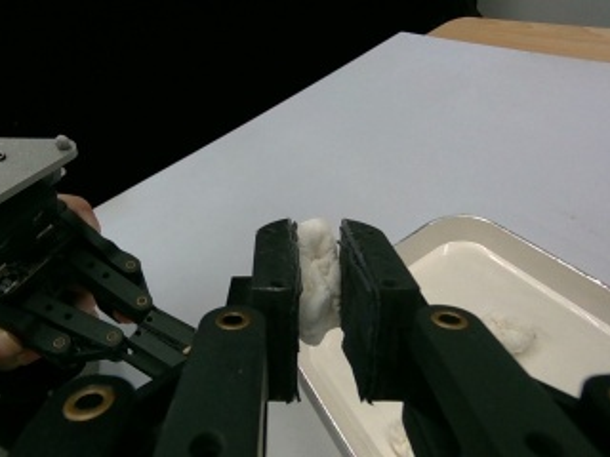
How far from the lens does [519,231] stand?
27.3 cm

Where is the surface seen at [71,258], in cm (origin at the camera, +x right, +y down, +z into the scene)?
(-11.1, 1.4, 19.0)

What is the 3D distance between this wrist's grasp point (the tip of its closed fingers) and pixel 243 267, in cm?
22.6

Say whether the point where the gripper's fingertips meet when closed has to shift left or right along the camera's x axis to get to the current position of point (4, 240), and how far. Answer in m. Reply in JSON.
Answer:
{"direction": "left", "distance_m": 0.123}

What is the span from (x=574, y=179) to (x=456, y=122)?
122 millimetres

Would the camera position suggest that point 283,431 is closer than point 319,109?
Yes

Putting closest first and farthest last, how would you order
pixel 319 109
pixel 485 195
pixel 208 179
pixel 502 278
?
pixel 502 278 < pixel 485 195 < pixel 208 179 < pixel 319 109

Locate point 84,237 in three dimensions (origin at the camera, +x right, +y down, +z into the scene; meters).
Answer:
(-0.108, 0.004, 0.195)

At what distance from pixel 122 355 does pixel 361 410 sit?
124mm

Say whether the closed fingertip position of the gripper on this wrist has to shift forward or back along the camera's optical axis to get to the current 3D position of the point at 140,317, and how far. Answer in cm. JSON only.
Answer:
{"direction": "forward", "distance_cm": 8.4}

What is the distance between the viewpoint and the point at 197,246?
37.3cm

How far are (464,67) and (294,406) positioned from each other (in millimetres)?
394

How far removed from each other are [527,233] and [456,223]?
0.141 feet

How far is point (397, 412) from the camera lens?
21.2cm

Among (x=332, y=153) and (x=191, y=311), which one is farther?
(x=332, y=153)

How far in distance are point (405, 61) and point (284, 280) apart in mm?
499

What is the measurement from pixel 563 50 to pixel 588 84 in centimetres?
12.2

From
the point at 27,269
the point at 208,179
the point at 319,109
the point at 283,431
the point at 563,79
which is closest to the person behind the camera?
the point at 27,269

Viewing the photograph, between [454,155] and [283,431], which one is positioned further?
[454,155]

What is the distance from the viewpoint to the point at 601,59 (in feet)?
1.368

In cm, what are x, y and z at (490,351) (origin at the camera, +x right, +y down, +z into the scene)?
(2.7, 1.8, 6.2)

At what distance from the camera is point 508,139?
344 millimetres

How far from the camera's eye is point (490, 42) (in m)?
0.518

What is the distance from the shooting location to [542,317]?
0.737 feet

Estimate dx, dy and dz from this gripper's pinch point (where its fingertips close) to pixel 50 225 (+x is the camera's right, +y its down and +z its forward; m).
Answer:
(-0.117, -0.010, 0.067)

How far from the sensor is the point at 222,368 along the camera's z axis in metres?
0.057

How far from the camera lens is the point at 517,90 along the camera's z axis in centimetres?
38.9
